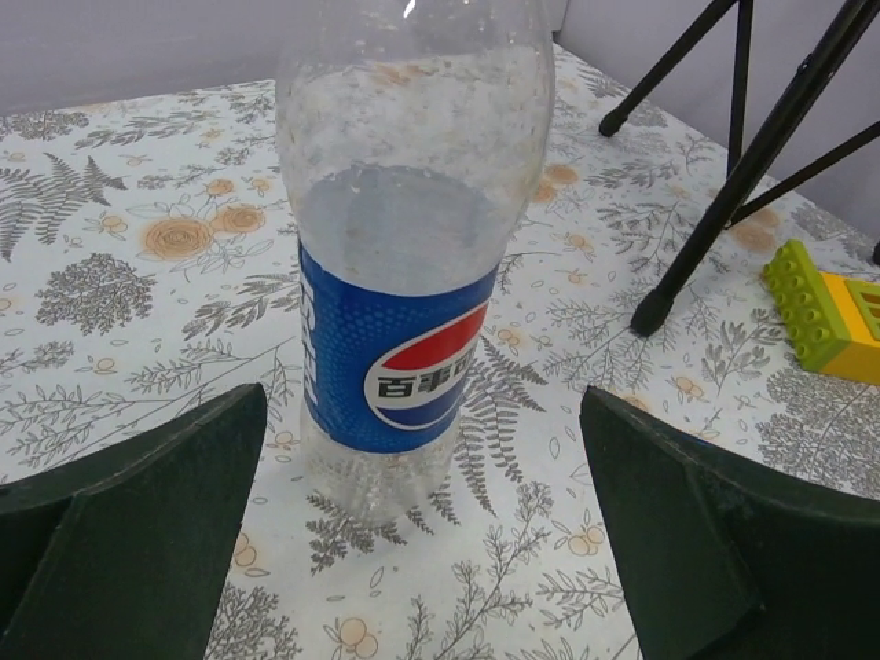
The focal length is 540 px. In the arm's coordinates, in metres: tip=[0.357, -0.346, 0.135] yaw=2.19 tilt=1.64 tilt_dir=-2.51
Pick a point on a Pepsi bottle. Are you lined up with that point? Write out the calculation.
Pepsi bottle: at (389, 233)
Where the gripper would land if it went straight down: (383, 554)
Gap right in the image: about -0.015 m
Gap up in the image: about 0.011 m
Image right, in the arm's axes = (cos(yaw), sin(yaw)) = (cos(2.19), sin(2.19)) = (-0.580, 0.814)
Image up, in the arm's axes = (-sin(yaw), cos(yaw)) = (-0.814, -0.580)
Move = gap right * image right + gap up * image up = -0.015 * (-0.580, 0.814) + 0.011 * (-0.814, -0.580) = (0.000, -0.019) m
New position = tip + move = (0.357, -0.346) + (0.000, -0.019) = (0.357, -0.365) m
Length of the move = sqrt(0.000^2 + (-0.019)^2) = 0.019 m
Lined up (within 0.02 m)? 0.019 < 0.02, so yes
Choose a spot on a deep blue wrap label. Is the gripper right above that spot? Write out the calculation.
Deep blue wrap label: at (389, 356)
Where the gripper would land if it went straight down: (383, 554)
Gap right in the image: about -0.011 m
Gap up in the image: about 0.008 m
Image right, in the arm's axes = (cos(yaw), sin(yaw)) = (cos(2.19), sin(2.19)) = (-0.580, 0.814)
Image up, in the arm's axes = (-sin(yaw), cos(yaw)) = (-0.814, -0.580)
Move = gap right * image right + gap up * image up = -0.011 * (-0.580, 0.814) + 0.008 * (-0.814, -0.580) = (0.000, -0.014) m
New position = tip + move = (0.357, -0.346) + (0.000, -0.014) = (0.357, -0.360) m
Length of the move = sqrt(0.000^2 + (-0.014)^2) = 0.014 m
Lined up (within 0.02 m)? 0.014 < 0.02, so yes
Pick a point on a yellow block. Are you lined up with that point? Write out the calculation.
Yellow block: at (857, 363)
Where the gripper would land if it went straight down: (383, 554)
Gap right in the image: about 0.282 m
Gap up in the image: about 0.125 m
Image right, in the arm's axes = (cos(yaw), sin(yaw)) = (cos(2.19), sin(2.19)) = (-0.580, 0.814)
Image up, in the arm's axes = (-sin(yaw), cos(yaw)) = (-0.814, -0.580)
Move = gap right * image right + gap up * image up = 0.282 * (-0.580, 0.814) + 0.125 * (-0.814, -0.580) = (-0.265, 0.157) m
New position = tip + move = (0.357, -0.346) + (-0.265, 0.157) = (0.092, -0.189) m
Length of the move = sqrt((-0.265)^2 + 0.157^2) = 0.308 m
Lined up (within 0.02 m)? 0.308 >= 0.02, so no
